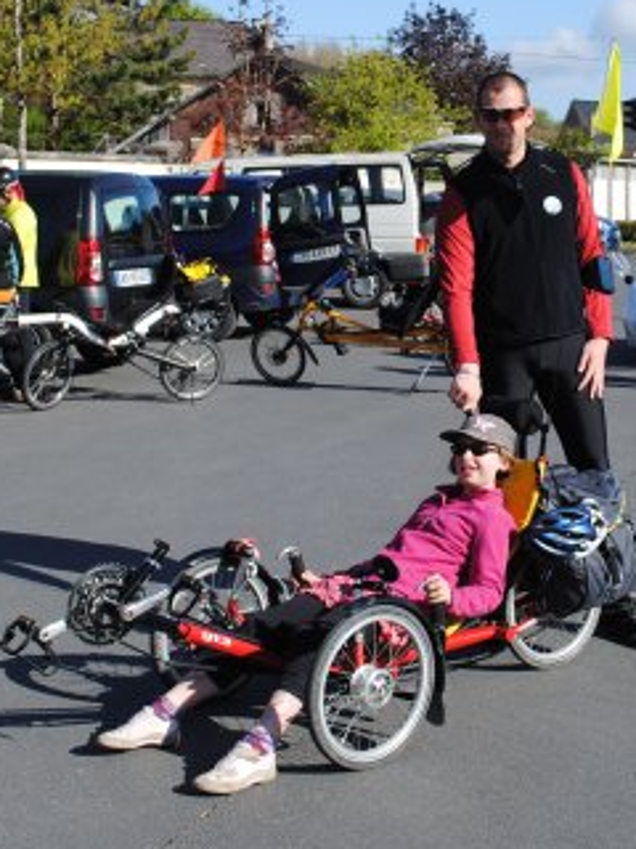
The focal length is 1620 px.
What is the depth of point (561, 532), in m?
5.469
